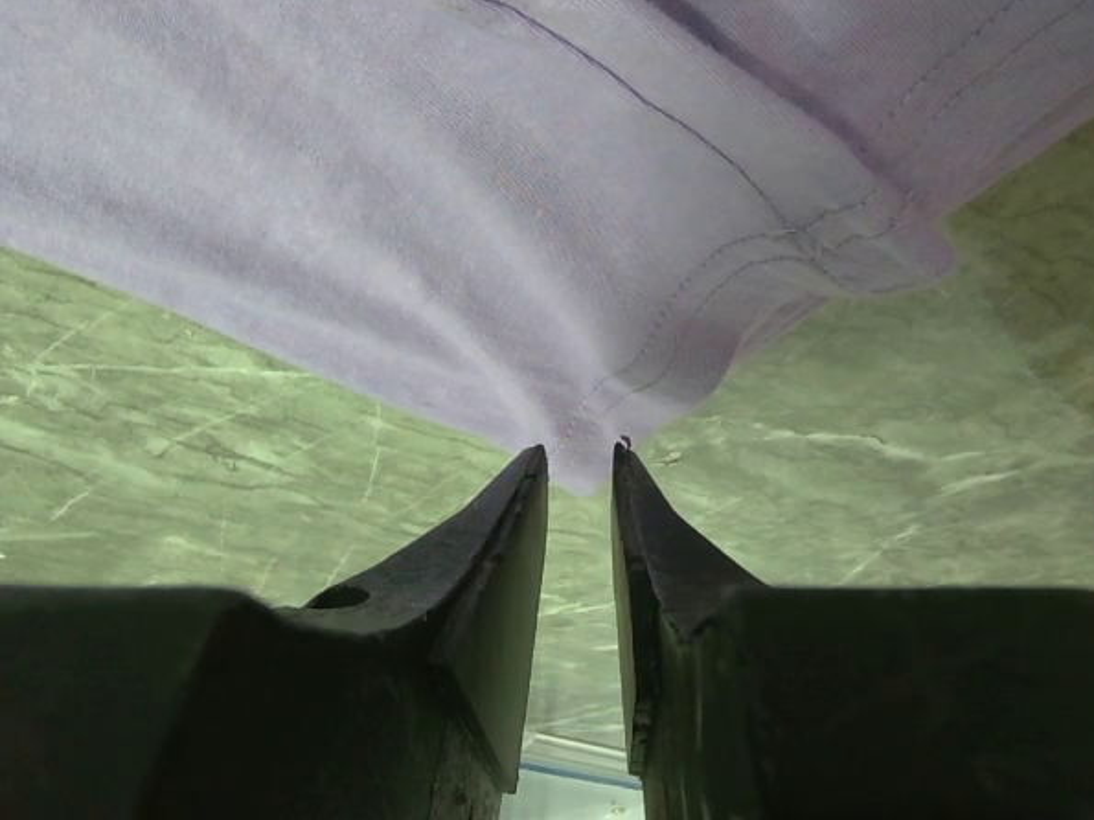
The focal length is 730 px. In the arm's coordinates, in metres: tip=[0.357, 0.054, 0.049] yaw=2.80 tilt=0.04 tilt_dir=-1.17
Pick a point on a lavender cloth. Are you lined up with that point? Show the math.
Lavender cloth: pixel (512, 184)
Going straight down, the gripper lands at: (584, 356)
Offset right in the picture: about -0.012 m
Offset up in the picture: about 0.047 m
Picture right, in the arm's axes = (cos(yaw), sin(yaw)) = (cos(2.80), sin(2.80)) = (-0.942, 0.335)
Picture up, in the arm's axes = (-sin(yaw), cos(yaw)) = (-0.335, -0.942)
Move = offset right * picture right + offset up * picture up = -0.012 * (-0.942, 0.335) + 0.047 * (-0.335, -0.942) = (-0.004, -0.048) m
Goal = tip + move = (0.357, 0.054) + (-0.004, -0.048) = (0.353, 0.006) m
Length of the move = sqrt((-0.004)^2 + (-0.048)^2) = 0.048 m
Lined up (within 0.02 m)? 0.048 >= 0.02, so no
